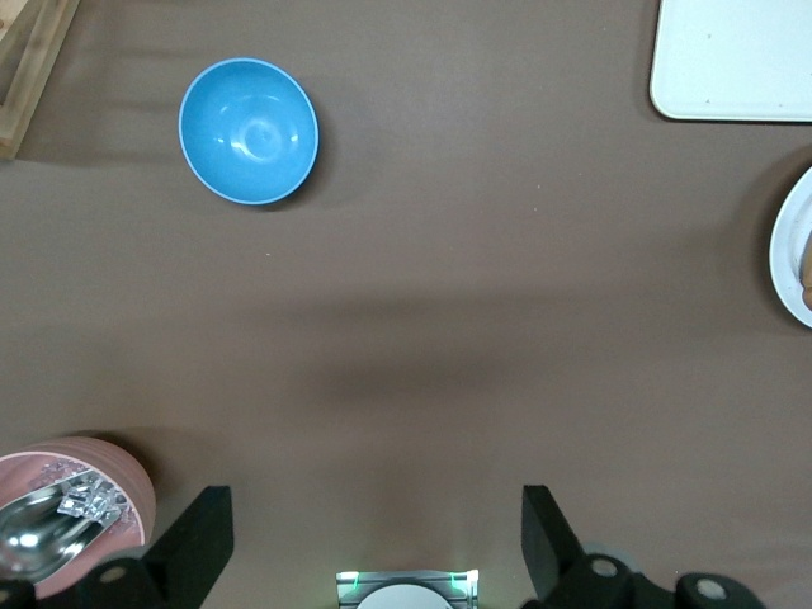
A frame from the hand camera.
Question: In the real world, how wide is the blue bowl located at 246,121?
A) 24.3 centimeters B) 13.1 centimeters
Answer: B

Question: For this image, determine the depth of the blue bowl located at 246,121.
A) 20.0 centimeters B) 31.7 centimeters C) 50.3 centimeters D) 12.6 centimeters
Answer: C

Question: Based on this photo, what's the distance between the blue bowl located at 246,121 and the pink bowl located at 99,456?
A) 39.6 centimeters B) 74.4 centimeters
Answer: A

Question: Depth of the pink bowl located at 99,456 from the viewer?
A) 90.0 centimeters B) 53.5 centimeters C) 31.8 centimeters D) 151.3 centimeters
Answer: B

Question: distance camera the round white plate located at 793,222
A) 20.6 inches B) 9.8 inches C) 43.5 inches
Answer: A

